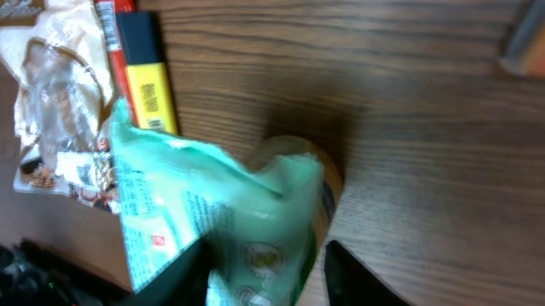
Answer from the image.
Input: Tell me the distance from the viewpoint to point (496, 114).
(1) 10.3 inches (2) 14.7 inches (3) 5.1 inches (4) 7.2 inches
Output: (3) 5.1 inches
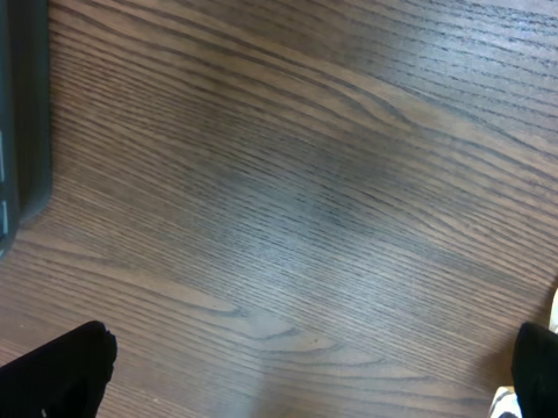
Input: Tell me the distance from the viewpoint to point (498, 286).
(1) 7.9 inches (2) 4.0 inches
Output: (1) 7.9 inches
